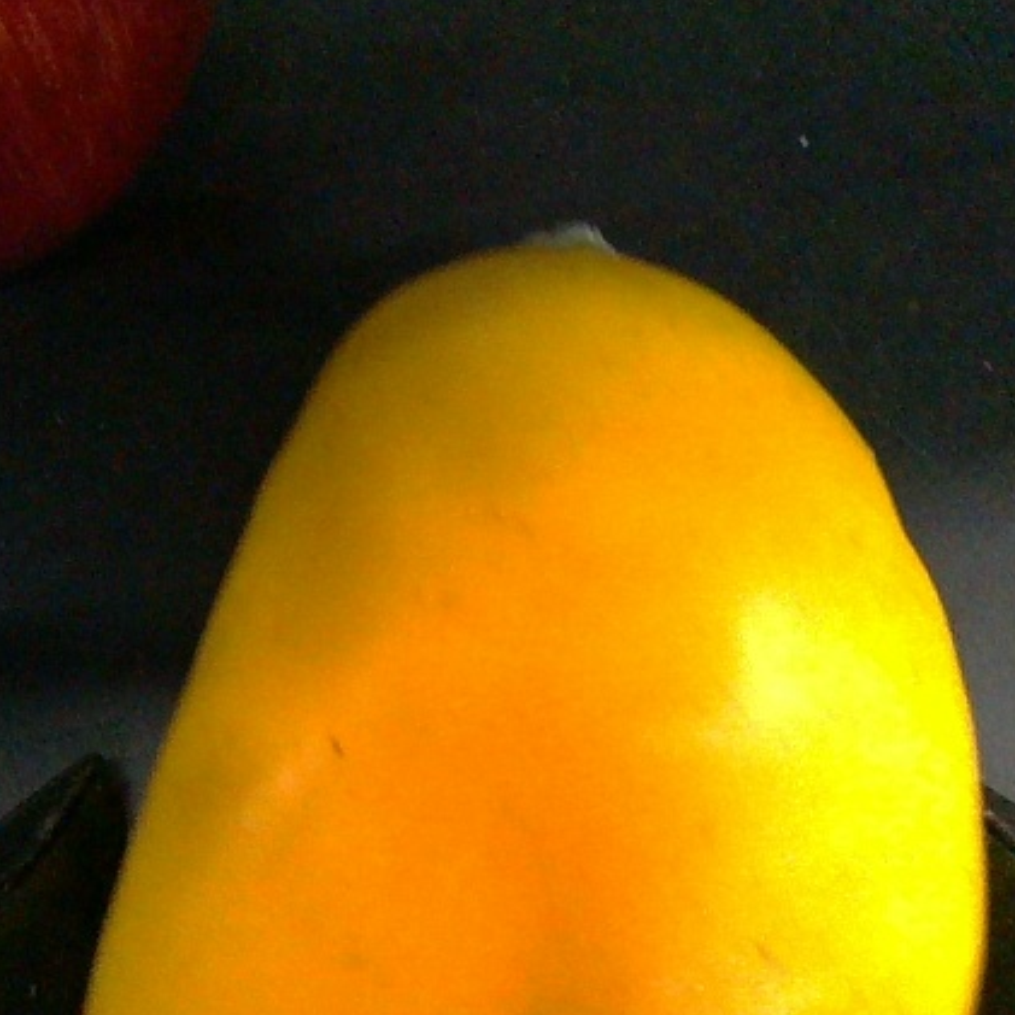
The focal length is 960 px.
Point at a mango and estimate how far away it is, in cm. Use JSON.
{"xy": [553, 751], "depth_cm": 5.8}
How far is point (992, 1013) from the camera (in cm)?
8.2
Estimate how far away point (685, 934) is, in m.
0.06
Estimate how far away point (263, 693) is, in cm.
6.1
